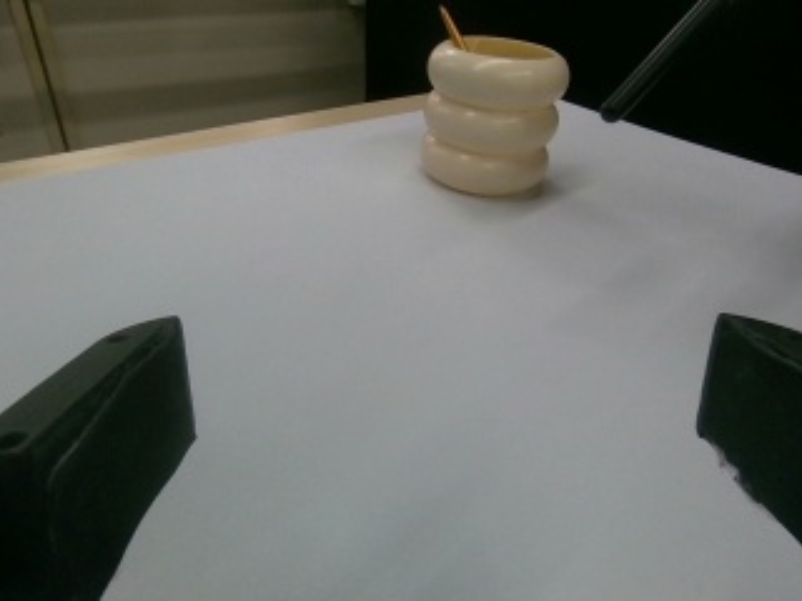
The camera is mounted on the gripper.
true width of the cream ringed holder cup at (499, 81): 0.098 meters.
farther from camera (the cream ringed holder cup at (499, 81) vs the slim black rod at (635, 86)): The cream ringed holder cup.
